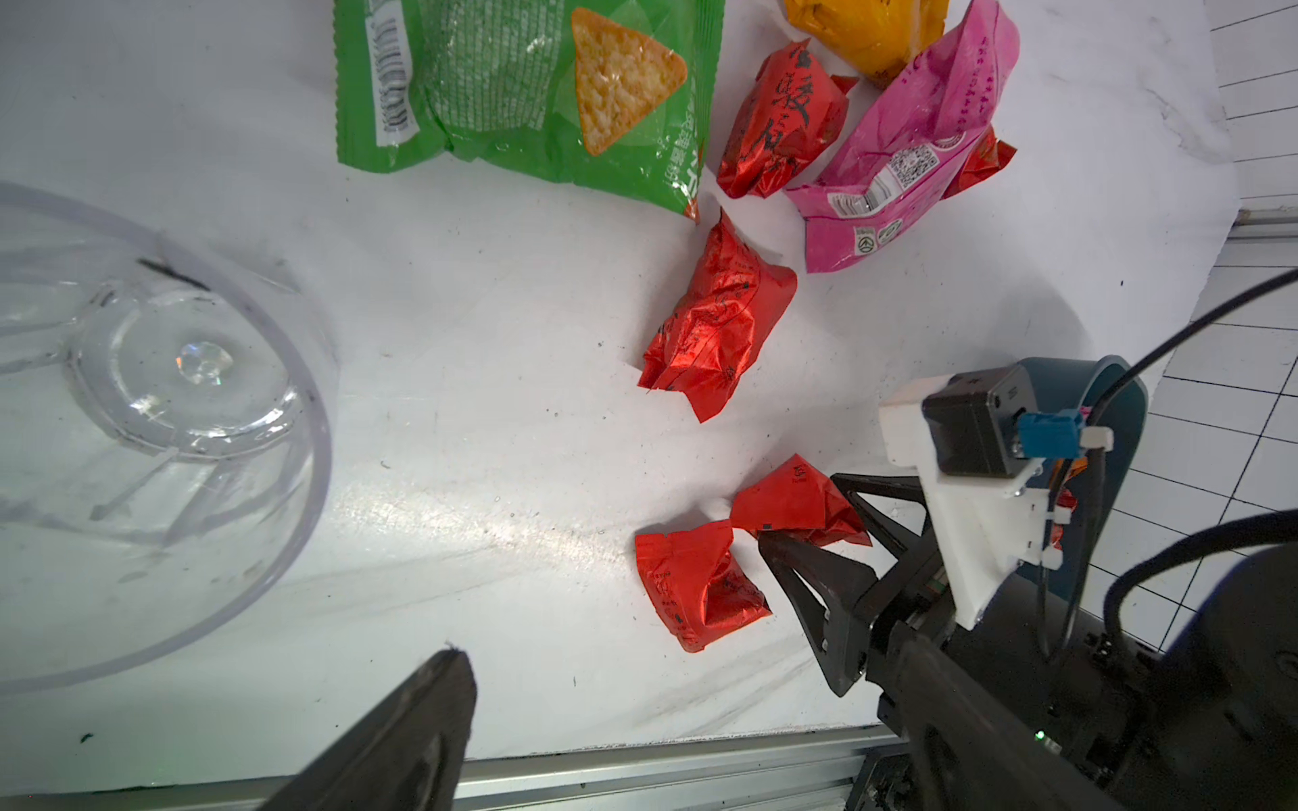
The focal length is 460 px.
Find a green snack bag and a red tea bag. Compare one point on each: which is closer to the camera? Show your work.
Green snack bag: pixel (565, 91), depth ~ 15.5 cm
Red tea bag: pixel (705, 595), depth ~ 23.8 cm
Comparison: 15.5 < 23.8
Closer to the camera: green snack bag
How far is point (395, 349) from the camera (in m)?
0.17
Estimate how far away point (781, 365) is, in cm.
27.3
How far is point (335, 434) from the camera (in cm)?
17.0
